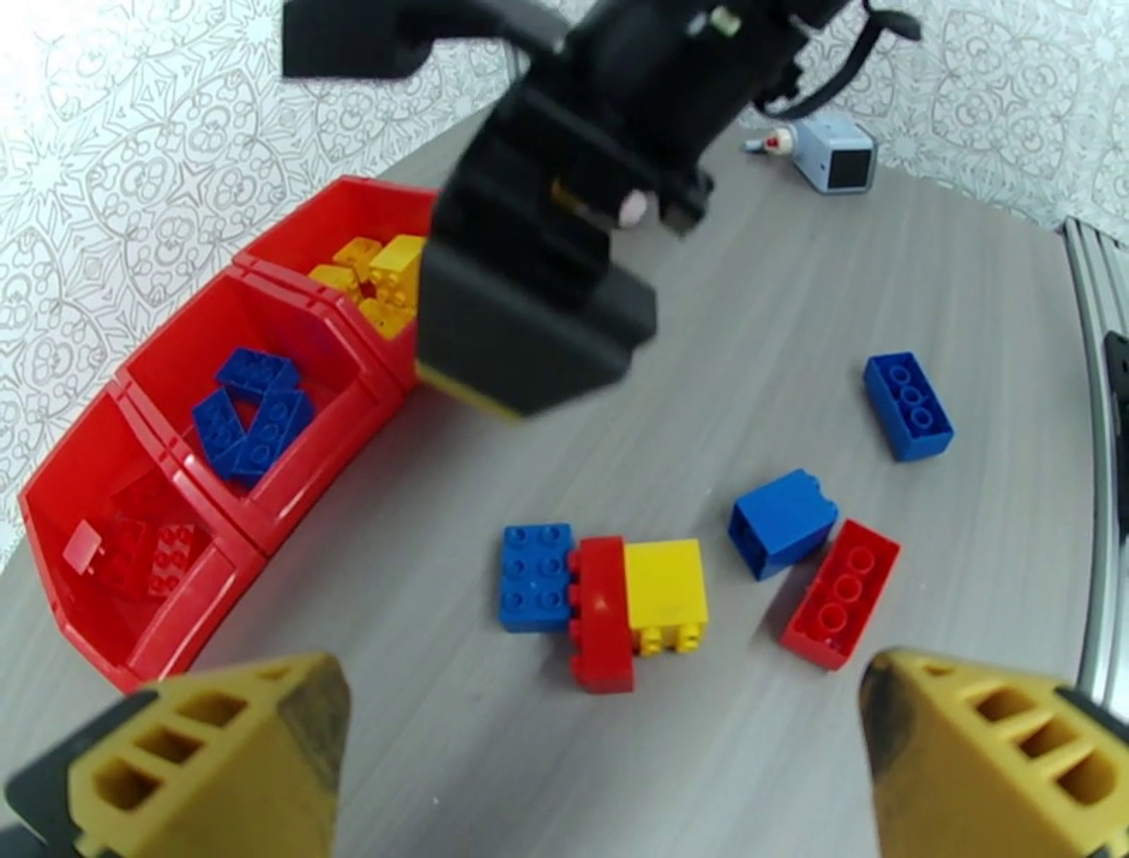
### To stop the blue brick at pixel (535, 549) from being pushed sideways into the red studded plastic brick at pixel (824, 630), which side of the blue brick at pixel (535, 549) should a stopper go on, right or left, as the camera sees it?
right

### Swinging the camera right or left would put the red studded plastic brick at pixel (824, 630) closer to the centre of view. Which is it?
right

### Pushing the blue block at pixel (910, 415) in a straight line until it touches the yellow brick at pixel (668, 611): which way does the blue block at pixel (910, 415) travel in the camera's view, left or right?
left

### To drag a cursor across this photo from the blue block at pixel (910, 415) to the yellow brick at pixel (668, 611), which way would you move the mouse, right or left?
left

